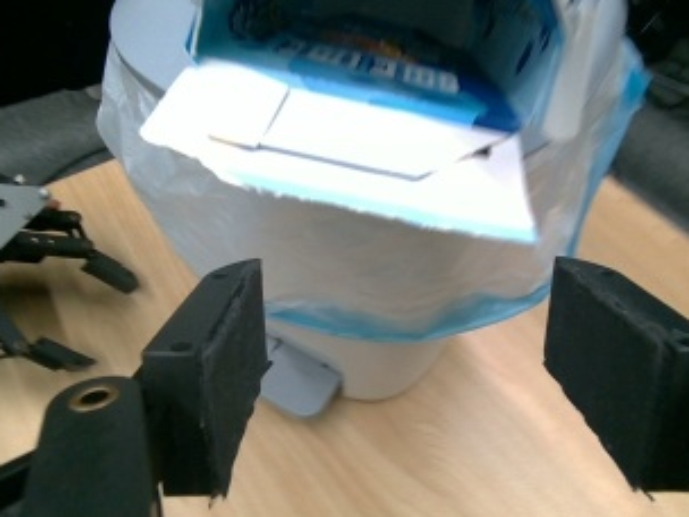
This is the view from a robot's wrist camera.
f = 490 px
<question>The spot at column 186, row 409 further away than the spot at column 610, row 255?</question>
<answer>nope</answer>
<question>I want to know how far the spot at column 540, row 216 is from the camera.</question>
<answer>19.1 centimeters</answer>
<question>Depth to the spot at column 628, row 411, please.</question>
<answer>7.3 centimeters</answer>
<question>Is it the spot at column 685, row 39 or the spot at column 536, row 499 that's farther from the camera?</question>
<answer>the spot at column 685, row 39</answer>
